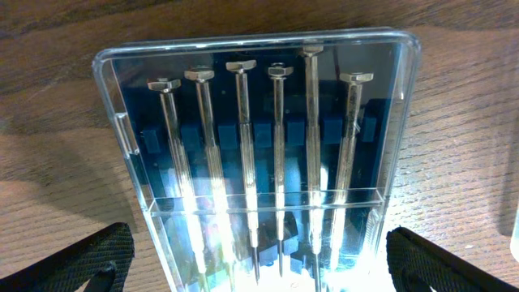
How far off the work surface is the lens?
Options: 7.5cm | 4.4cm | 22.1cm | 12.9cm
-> 7.5cm
